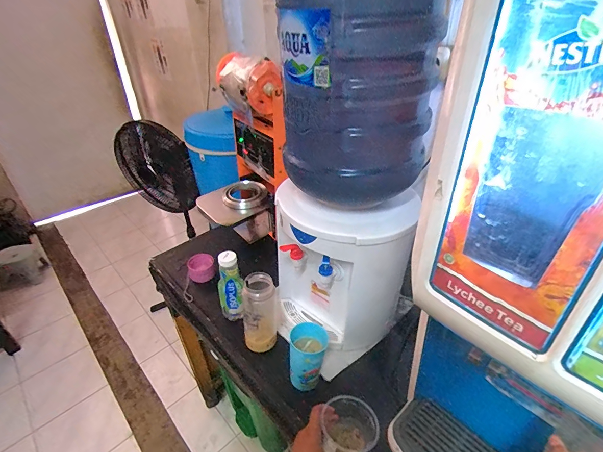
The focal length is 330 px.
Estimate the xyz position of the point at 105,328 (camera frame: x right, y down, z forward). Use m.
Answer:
(-1.133, 0.593, 1.903)

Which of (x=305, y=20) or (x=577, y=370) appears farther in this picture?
(x=305, y=20)

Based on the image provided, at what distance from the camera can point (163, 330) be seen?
185.9 centimetres

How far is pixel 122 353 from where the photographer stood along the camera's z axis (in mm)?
1760

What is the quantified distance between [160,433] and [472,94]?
167.0cm

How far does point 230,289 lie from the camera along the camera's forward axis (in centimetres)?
76.4

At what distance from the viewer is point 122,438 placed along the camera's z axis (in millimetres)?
1361

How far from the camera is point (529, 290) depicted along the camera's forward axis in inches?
10.46

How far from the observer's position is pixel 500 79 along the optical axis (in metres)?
0.23

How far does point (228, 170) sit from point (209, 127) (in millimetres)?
176

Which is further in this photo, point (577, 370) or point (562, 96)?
point (577, 370)

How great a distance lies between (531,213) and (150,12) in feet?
8.35

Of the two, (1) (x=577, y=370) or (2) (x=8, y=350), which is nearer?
(1) (x=577, y=370)

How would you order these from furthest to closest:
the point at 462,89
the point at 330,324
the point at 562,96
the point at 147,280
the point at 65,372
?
the point at 147,280 > the point at 65,372 > the point at 330,324 > the point at 462,89 > the point at 562,96

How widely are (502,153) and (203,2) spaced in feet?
5.10

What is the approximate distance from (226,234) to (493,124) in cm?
96.3

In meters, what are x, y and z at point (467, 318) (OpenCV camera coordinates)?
(0.163, 0.091, 0.324)

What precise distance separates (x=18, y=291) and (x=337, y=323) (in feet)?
8.02

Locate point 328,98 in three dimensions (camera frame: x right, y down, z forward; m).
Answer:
(0.039, -0.185, 0.477)

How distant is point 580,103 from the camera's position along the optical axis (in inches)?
7.95

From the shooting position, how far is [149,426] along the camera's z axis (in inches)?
55.51

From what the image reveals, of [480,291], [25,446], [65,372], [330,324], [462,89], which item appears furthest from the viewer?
[65,372]

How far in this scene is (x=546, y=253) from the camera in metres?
0.25
